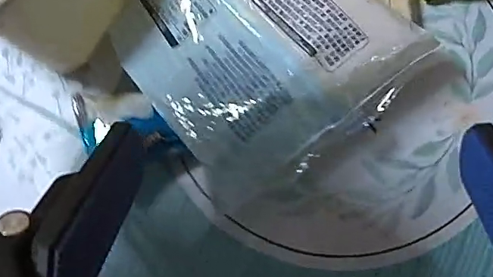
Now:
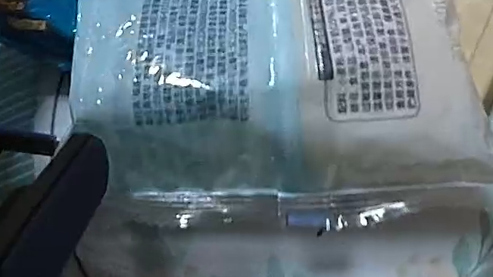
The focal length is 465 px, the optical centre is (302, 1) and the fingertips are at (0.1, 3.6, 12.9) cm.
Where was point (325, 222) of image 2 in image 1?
[364, 123]
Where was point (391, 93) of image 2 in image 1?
[349, 39]
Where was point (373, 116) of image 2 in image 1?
[348, 56]
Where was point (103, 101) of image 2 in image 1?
[219, 143]
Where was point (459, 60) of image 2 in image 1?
[372, 1]
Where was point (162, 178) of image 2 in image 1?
[271, 160]
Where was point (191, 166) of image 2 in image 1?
[281, 142]
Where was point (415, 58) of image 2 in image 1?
[348, 15]
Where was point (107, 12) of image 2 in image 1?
[182, 103]
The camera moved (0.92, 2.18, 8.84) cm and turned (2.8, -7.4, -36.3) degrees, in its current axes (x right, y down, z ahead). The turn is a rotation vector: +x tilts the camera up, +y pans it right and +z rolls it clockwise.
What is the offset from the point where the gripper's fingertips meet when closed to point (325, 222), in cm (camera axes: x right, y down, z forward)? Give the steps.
In image 1: (364, 123)
Lens distortion: too large to triangulate
Estimated depth ≈ 13.5 cm
Right of the camera ≈ 0.7 cm
Down from the camera ≈ 7.0 cm
Offset = (right, down, depth) - fingertips = (0.7, 7.0, 13.5) - (0.1, 3.6, 12.9) = (0.6, 3.4, 0.6) cm
Would closing now pinch that exact spot? no
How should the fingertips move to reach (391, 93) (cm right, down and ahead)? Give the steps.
In image 1: (349, 39)
Lens distortion: too large to triangulate
Estimated depth ≈ 11.6 cm
Right of the camera = (x - centre x) × depth / focal length = (391 - 302) × 11.6 / 465 = 2.2 cm
Down from the camera = (y - centre y) × depth / focal length = (93 - 1) × 11.6 / 465 = 2.3 cm
Offset = (right, down, depth) - fingertips = (2.2, 2.3, 11.6) - (0.1, 3.6, 12.9) = (2.1, -1.3, -1.3) cm
Would closing now pinch that exact spot? maybe
